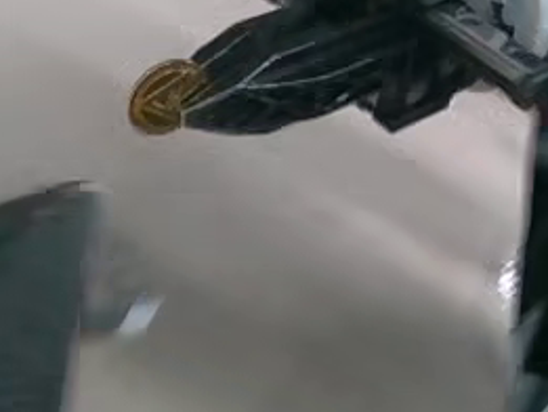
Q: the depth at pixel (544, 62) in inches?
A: approximately 10.2 in
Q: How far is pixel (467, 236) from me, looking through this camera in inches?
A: approximately 18.2 in
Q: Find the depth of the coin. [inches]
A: approximately 10.8 in
